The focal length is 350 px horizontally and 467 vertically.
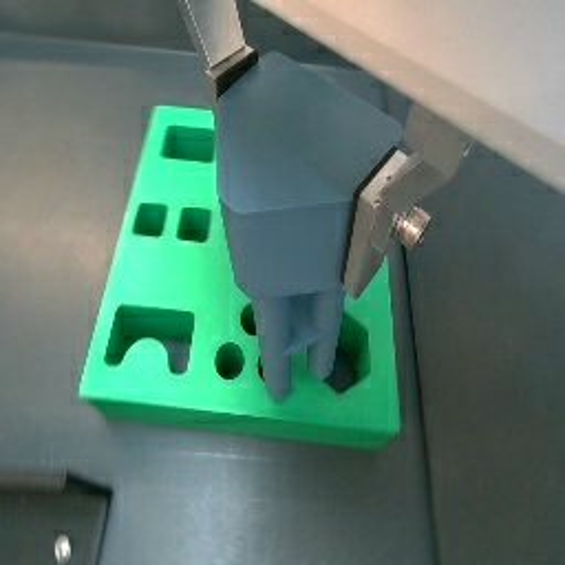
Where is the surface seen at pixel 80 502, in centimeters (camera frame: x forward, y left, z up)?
(25.6, 14.7, -12.4)

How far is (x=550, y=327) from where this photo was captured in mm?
237

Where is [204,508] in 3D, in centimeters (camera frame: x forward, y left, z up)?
(26.2, 5.5, -13.0)

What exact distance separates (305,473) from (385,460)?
66 mm

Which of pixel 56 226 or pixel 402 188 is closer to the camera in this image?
pixel 402 188

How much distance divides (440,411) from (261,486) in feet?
0.50

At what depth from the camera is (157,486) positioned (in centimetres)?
26.6

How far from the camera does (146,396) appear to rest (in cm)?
24.3

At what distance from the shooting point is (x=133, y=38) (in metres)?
0.46

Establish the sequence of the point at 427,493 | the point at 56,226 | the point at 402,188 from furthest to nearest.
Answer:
the point at 56,226
the point at 427,493
the point at 402,188

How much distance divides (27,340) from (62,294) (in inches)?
1.62

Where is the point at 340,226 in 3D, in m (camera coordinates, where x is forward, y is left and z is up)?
(0.124, -0.023, 0.015)

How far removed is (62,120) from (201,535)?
38.4 centimetres

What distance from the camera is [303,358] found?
0.26 metres

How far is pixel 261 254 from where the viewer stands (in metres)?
0.13

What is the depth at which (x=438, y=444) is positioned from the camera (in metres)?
0.28

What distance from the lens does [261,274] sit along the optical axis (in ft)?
0.45

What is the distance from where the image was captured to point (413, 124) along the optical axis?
94 mm

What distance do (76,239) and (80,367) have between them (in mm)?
107

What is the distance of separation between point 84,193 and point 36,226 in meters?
0.05

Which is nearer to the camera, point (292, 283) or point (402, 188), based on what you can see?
point (402, 188)

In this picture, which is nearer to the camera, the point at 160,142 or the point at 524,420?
the point at 524,420

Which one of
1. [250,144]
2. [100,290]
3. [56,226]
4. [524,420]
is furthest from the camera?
[56,226]
